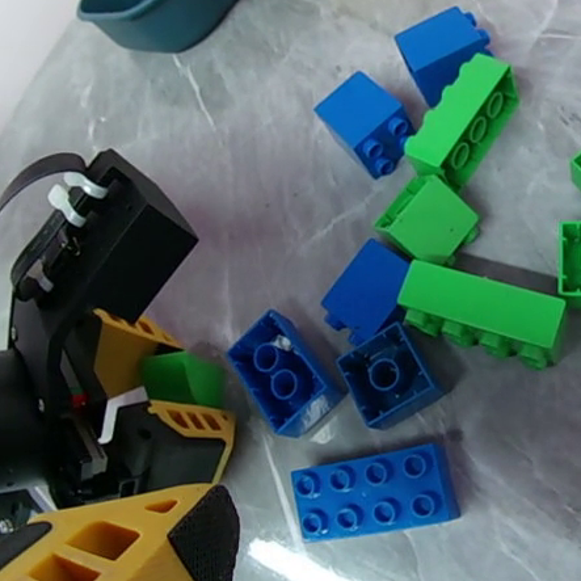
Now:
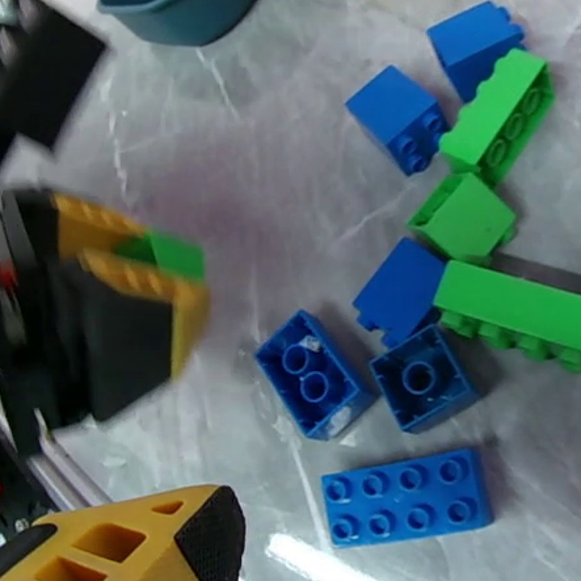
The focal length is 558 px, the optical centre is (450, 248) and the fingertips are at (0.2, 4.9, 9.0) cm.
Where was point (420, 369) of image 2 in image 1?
[385, 366]
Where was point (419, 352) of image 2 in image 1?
[384, 349]
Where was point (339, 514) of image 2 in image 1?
[308, 509]
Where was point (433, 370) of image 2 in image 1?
[398, 367]
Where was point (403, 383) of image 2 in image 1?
[369, 380]
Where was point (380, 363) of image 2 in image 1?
[347, 361]
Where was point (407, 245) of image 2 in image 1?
[373, 246]
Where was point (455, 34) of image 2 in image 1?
[422, 40]
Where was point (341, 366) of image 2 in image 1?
[310, 364]
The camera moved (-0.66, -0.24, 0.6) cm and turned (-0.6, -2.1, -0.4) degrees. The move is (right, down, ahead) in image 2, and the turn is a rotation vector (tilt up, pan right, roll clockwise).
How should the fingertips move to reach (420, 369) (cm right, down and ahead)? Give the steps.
Same point in image 1: (385, 366)
Lens distortion: small
Corrected for the turn = (385, 366) rotated by (0.6, 2.1, 0.4) degrees = (405, 359)
Parallax in x = 405 - 420 = -15 px
Pixels from centre = 405 - 450 = -45 px
Depth = (focal length · move right - pixels from centre · move ahead) / parallax = (558 · (-0.66) - (-45) · 0.6) / (-15) = (-368.28 - (-27)) / (-15) = -341.28 / (-15) = 22.8 cm
Right of the camera = (x - centre x) · depth / focal length = (420 - 450) · 22.8 / 558 = -1.2 cm
Down from the camera = (y - centre y) · depth / focal length = (369 - 248) · 22.8 / 558 = 4.9 cm
Offset = (right, down, depth) - fingertips = (-1.2, 4.9, 22.8) - (0.2, 4.9, 9.0) = (-1.4, 0.0, 13.8) cm
Between the fingers? no
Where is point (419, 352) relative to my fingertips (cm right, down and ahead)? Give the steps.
Same point in image 1: (384, 349)
Lens distortion: small
Corrected for the turn = (384, 349) rotated by (0.6, 2.1, 0.4) degrees = (404, 342)
Parallax in x = 404 - 419 = -15 px
Pixels from centre = 404 - 450 = -46 px
Depth = (focal length · move right - pixels from centre · move ahead) / parallax = (558 · (-0.66) - (-46) · 0.6) / (-15) = (-368.28 - (-27.6)) / (-15) = -340.68 / (-15) = 22.7 cm
Right of the camera = (x - centre x) · depth / focal length = (419 - 450) · 22.7 / 558 = -1.3 cm
Down from the camera = (y - centre y) · depth / focal length = (352 - 248) · 22.7 / 558 = 4.2 cm
Offset = (right, down, depth) - fingertips = (-1.3, 4.2, 22.7) - (0.2, 4.9, 9.0) = (-1.5, -0.7, 13.7) cm
Between the fingers? no
